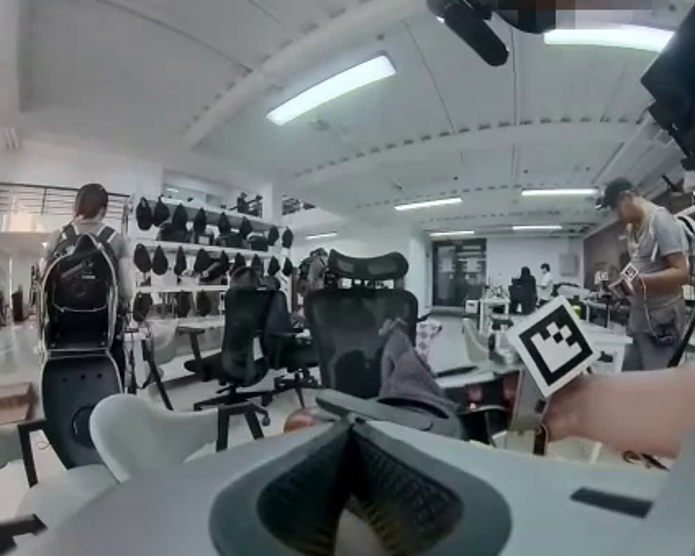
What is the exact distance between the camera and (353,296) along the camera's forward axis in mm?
1069

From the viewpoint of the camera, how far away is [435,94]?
6.884 ft

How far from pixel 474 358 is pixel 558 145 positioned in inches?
124.00

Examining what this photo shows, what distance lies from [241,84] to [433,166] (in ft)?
9.369

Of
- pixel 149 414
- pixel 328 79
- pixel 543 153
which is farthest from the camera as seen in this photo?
pixel 543 153

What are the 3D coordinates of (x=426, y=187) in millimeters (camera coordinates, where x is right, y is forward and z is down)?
(1480, 4438, -1712)

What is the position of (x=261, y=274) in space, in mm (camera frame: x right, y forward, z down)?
(-612, 1709, -29)

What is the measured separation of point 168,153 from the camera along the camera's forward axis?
248.5 cm

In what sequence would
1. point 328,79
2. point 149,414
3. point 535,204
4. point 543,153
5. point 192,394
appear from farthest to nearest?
point 535,204 → point 543,153 → point 192,394 → point 328,79 → point 149,414

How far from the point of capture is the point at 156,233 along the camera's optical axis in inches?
82.69

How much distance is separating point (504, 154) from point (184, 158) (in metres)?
4.240

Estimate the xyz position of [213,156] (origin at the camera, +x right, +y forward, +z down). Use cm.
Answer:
(-174.9, 291.0, -163.3)

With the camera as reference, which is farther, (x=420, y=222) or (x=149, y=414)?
(x=420, y=222)

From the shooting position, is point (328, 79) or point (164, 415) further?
point (328, 79)

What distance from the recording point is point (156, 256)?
1945 mm

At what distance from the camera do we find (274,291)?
6.143ft

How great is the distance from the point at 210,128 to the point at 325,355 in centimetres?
268.4

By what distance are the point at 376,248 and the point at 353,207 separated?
3.259 ft

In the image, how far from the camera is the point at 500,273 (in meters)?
4.737

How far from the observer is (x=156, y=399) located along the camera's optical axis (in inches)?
65.66

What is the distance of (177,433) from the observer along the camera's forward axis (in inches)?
21.65

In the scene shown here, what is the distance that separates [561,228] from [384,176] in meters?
3.733

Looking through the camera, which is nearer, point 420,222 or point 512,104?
point 512,104
